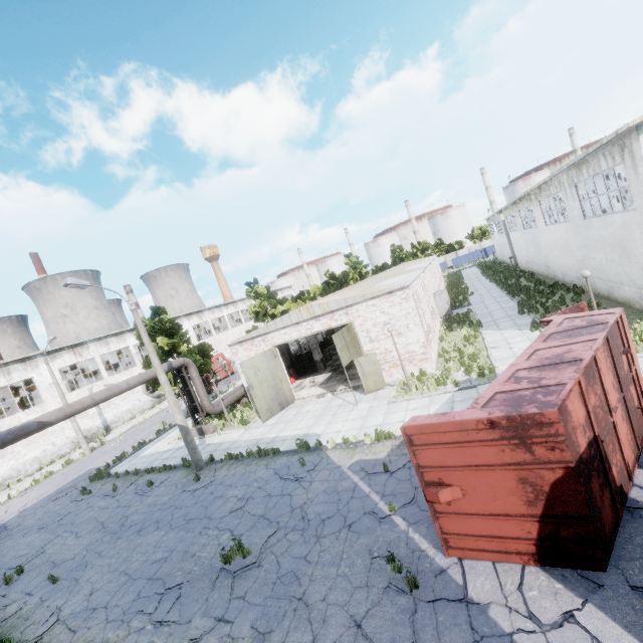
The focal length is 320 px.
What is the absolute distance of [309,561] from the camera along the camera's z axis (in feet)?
26.7

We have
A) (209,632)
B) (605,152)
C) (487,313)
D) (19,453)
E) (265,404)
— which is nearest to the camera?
(209,632)

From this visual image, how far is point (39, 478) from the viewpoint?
80.9 ft

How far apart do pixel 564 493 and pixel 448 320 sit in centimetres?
2276

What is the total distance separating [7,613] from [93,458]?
17398 millimetres

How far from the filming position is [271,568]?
837 centimetres

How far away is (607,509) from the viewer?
19.9 feet

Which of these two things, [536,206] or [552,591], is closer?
[552,591]

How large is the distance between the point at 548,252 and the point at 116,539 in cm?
3413

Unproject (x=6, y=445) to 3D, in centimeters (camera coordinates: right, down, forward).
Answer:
(-1221, 481, 1246)

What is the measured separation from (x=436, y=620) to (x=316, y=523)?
165 inches

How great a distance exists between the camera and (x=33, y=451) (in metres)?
28.0

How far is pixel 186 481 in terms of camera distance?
15148mm

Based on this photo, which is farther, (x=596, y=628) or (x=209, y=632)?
(x=209, y=632)

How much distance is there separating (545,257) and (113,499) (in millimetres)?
36074

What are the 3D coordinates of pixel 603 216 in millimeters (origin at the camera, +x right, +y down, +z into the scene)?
(14121, -5261, 16109)

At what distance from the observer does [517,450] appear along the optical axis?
5.71 meters

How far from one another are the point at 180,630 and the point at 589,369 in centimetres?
1081

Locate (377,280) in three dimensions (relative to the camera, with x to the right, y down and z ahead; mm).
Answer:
(4566, -3332, 26328)

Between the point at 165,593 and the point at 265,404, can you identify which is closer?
the point at 165,593

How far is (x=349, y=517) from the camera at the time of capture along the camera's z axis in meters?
9.13

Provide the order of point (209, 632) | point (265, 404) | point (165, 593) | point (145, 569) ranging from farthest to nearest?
point (265, 404)
point (145, 569)
point (165, 593)
point (209, 632)

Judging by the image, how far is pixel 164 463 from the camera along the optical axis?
61.7 feet
